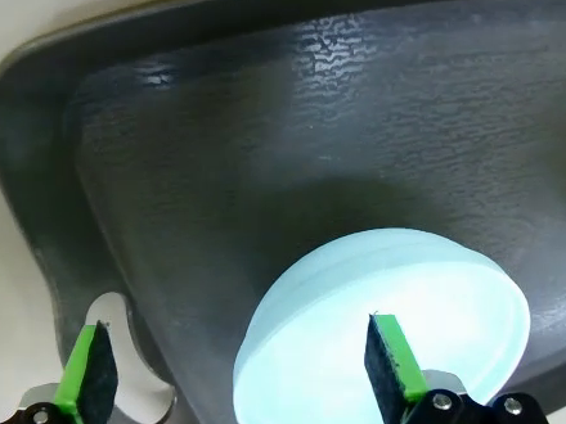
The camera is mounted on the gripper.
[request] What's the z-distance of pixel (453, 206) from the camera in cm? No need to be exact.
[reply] 19
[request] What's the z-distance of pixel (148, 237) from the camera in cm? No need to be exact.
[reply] 18
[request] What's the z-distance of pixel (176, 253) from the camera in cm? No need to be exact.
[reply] 18
